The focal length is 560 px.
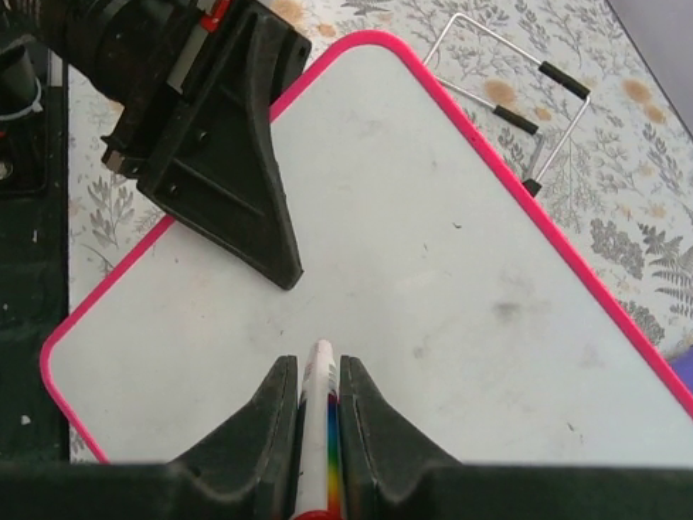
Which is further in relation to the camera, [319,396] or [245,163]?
[245,163]

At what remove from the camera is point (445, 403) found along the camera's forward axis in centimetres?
24.9

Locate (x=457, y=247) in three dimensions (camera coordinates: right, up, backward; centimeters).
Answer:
(4.8, 0.5, -24.5)

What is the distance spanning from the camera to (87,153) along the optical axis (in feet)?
1.592

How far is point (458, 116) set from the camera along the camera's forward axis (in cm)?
24.1

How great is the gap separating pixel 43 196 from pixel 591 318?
1.401ft

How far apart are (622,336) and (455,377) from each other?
0.232 feet

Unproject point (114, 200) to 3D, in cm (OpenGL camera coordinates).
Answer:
(-19.7, 5.0, -46.7)

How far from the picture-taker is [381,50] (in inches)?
9.65

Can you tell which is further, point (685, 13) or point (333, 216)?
point (685, 13)

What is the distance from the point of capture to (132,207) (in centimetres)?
46.8

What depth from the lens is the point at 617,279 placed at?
1.822 feet

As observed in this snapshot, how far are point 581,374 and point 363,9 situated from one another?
0.569 m

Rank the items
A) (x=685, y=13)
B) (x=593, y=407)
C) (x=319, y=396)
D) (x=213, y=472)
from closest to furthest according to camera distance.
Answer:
(x=213, y=472), (x=319, y=396), (x=593, y=407), (x=685, y=13)

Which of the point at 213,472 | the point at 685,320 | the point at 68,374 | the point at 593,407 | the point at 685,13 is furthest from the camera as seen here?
the point at 685,13

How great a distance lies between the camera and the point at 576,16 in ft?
2.571

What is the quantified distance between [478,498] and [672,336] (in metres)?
0.589

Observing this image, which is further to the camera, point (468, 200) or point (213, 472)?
point (468, 200)

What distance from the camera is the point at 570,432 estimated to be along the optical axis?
9.39 inches

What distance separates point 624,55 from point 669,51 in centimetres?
6.1

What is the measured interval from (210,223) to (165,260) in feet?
0.128

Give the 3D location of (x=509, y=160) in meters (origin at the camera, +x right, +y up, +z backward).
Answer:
(0.173, 0.105, -0.606)

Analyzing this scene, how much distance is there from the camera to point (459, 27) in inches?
27.84
